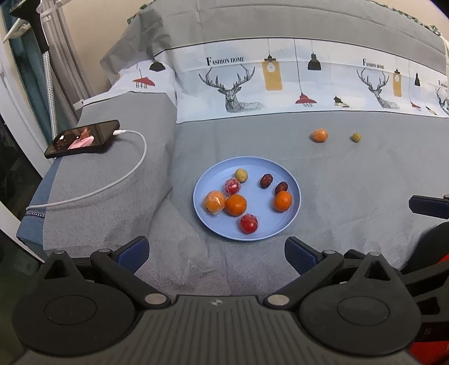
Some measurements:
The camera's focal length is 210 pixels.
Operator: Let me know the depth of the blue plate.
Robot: approx. 35.3 centimeters
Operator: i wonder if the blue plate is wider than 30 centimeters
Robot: no
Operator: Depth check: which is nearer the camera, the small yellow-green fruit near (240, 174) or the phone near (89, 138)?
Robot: the phone
